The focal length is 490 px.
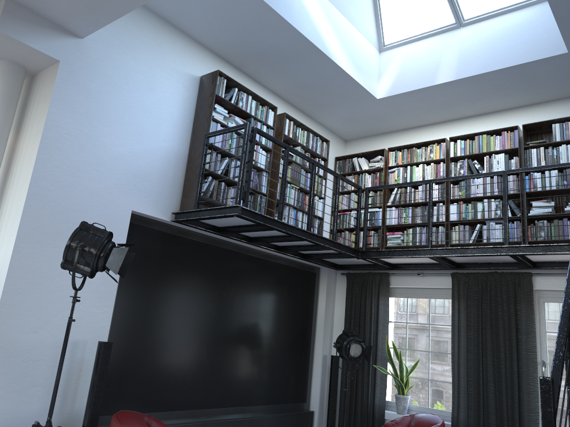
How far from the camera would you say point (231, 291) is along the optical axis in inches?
229

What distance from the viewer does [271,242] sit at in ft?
18.9

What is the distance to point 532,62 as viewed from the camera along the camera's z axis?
5.38 metres

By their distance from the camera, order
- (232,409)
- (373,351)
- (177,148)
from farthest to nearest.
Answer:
(373,351)
(232,409)
(177,148)

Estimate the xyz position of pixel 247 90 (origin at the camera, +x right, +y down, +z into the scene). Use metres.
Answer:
(-0.44, -1.21, 5.82)

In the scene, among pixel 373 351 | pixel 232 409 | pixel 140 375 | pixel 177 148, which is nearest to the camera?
pixel 140 375

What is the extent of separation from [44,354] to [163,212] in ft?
5.50

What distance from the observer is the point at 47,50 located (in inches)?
166

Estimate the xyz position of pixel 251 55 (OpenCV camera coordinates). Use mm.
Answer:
(-389, -1622, 5796)

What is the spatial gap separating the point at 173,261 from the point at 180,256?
10cm

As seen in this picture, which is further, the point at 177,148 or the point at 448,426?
the point at 448,426

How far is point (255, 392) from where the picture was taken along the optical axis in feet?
19.5

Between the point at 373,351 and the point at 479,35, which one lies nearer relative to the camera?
the point at 479,35

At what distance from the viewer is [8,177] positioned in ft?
14.2

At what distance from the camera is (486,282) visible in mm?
5935

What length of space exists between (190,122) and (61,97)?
1444 mm

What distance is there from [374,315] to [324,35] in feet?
12.1

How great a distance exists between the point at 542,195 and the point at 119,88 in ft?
15.9

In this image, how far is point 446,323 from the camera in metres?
6.33

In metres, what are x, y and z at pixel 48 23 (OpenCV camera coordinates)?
(-2.04, -1.48, 4.26)

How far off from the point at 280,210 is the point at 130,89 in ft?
6.28

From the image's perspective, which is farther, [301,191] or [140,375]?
[301,191]

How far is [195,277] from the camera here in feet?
17.7
